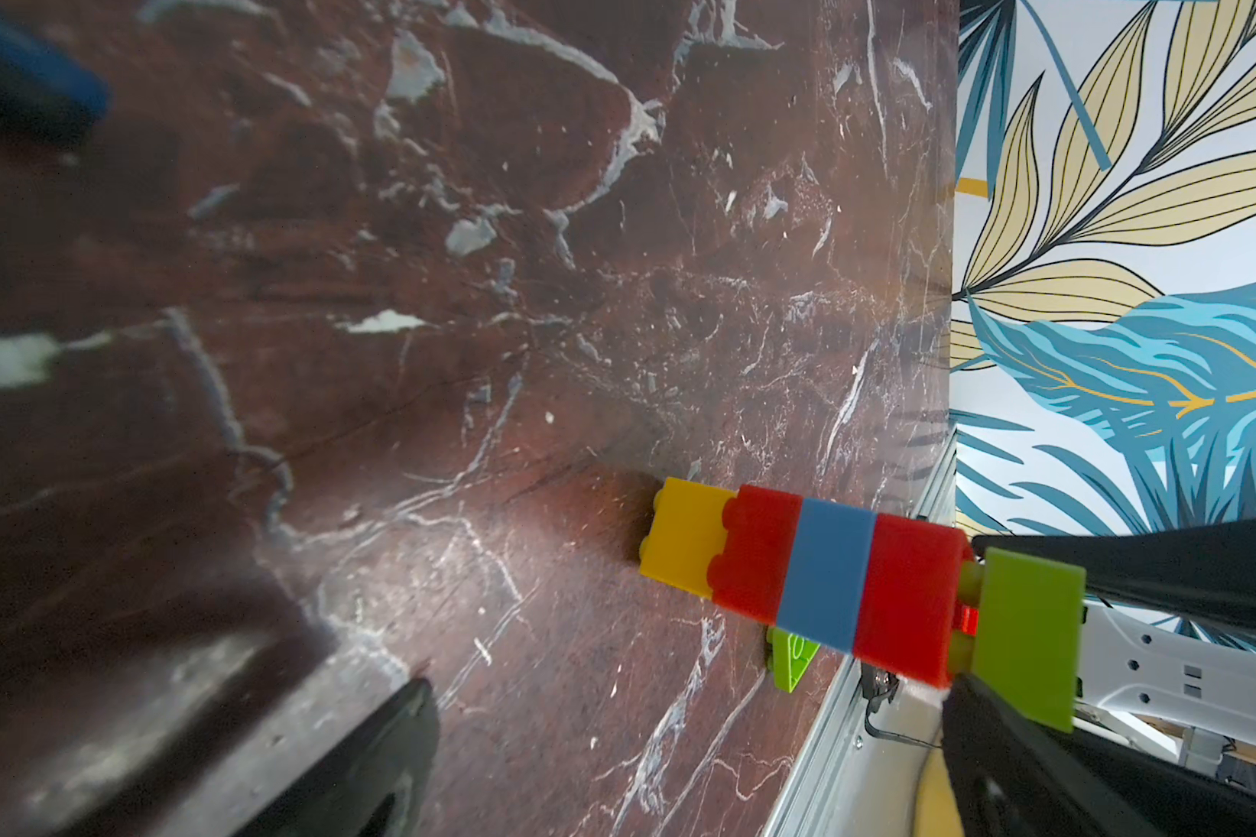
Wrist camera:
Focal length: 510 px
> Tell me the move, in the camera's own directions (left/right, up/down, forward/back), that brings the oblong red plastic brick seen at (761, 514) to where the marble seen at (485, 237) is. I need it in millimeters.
70 millimeters left, 67 millimeters up, 25 millimeters back.
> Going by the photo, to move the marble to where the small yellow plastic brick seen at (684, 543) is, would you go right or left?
Right.
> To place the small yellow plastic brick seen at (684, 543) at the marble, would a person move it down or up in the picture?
Up.
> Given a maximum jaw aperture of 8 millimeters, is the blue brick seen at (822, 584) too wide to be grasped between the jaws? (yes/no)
Yes.
